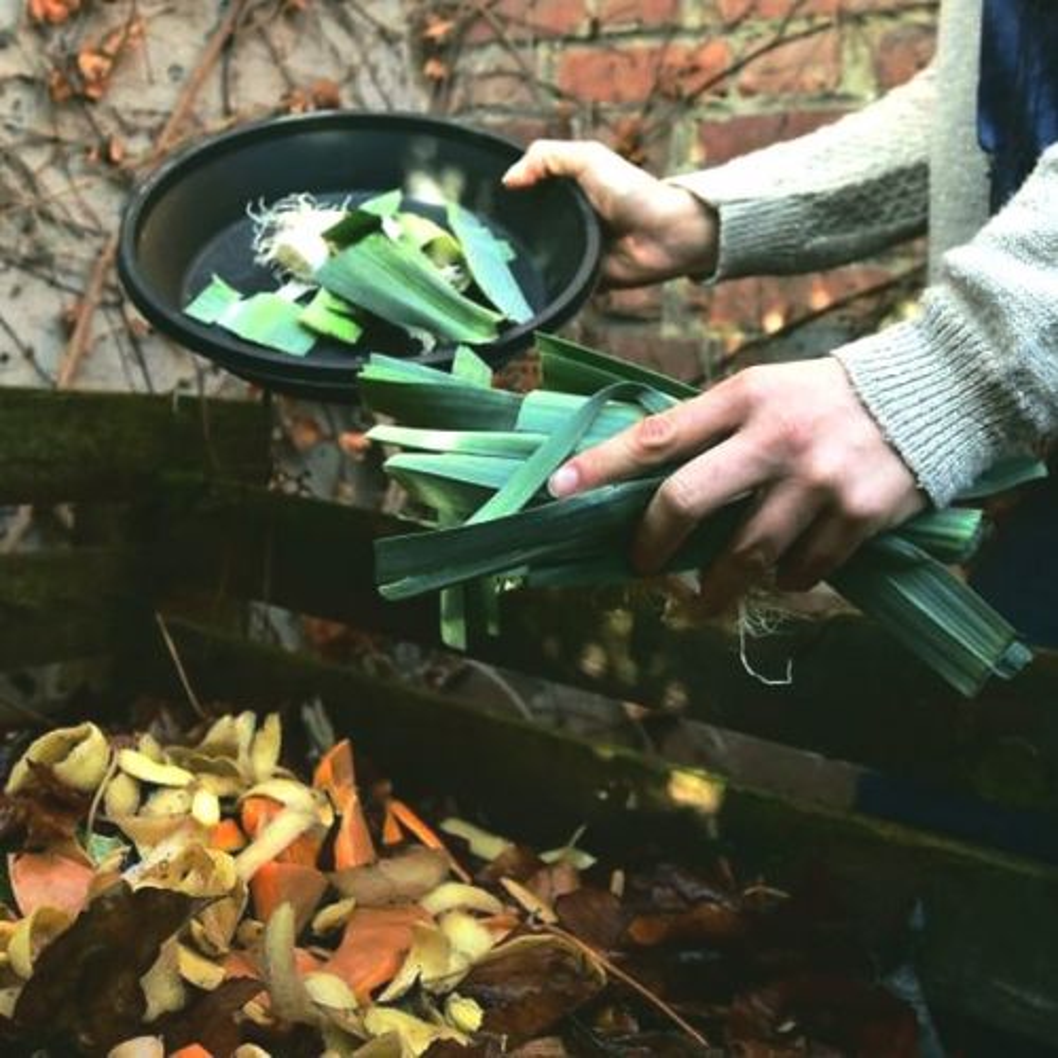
(1) Let me know the length of the black plastic bowl rim at (307, 369). Give it in metres.
Solution: About 0.268 m, I think.
(2) Before I do anything, I need to know how wide the ribbed sweater cuff at (934, 400) is. Give it in metres.
Solution: Something like 0.082 m.
(3) What does the bundle of green leek leaves at (595, 525) measure lengthwise (metres)?
Solution: I'd put the bundle of green leek leaves at (595, 525) at 0.342 m.
(4) Length of the black bowl at (339, 170) (longest side) (metres)?
Solution: 0.292 m, roughly.
